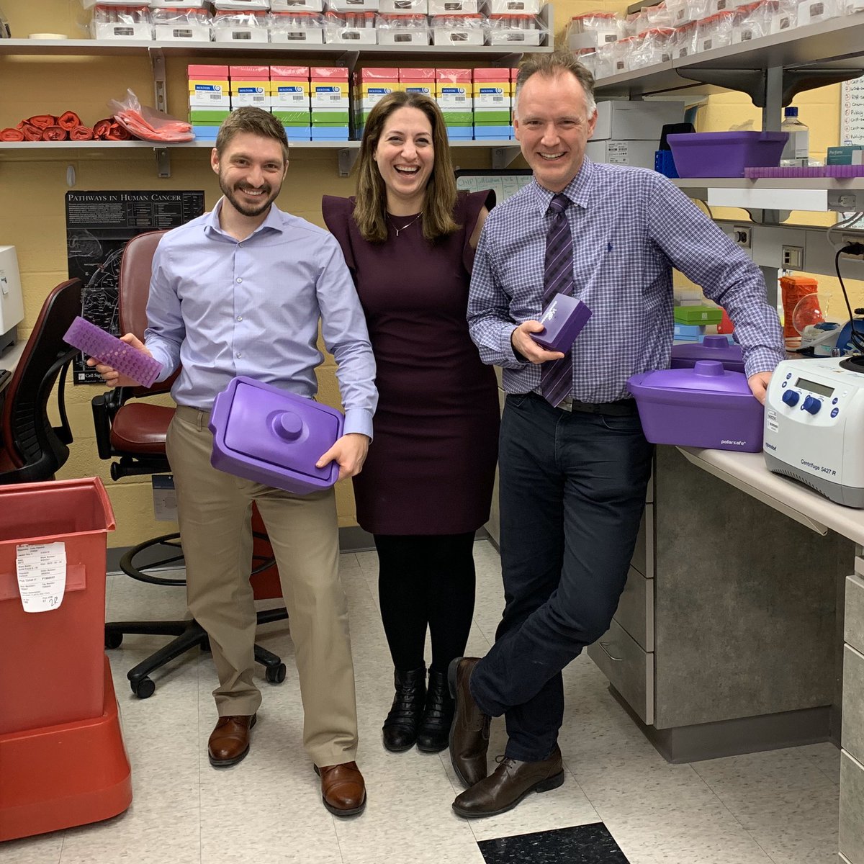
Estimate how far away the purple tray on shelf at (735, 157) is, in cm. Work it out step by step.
Edge pixels: (668, 145), (788, 139)
Actual size ≈ 30.5 cm
Apparent size = √((788 - 668)² + (145 - 139)²) = 120 px
Focal length ≈ 1010 px
Distance from the camera = focal length × actual size / apparent size = 1010 × 30.5 / 120 = 256.7 cm
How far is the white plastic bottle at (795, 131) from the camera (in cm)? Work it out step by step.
Edge pixels: (794, 105), (794, 164)
Actual size ≈ 17.0 cm
Apparent size = 164 - 105 = 59 px
Distance from the camera = focal length × actual size / apparent size = 1010 × 17.0 / 59 = 291.0 cm
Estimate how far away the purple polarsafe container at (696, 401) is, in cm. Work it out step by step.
Edge pixels: (634, 399), (763, 409)
Actual size ≈ 24.4 cm
Apparent size = √((763 - 634)² + (409 - 399)²) = 129 px
Distance from the camera = focal length × actual size / apparent size = 1010 × 24.4 / 129 = 191.0 cm
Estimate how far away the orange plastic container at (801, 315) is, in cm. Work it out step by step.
Edge pixels: (787, 273), (793, 349)
Actual size ≈ 24.3 cm
Apparent size = √((793 - 787)² + (349 - 273)²) = 76 px
Distance from the camera = focal length × actual size / apparent size = 1010 × 24.3 / 76 = 322.9 cm
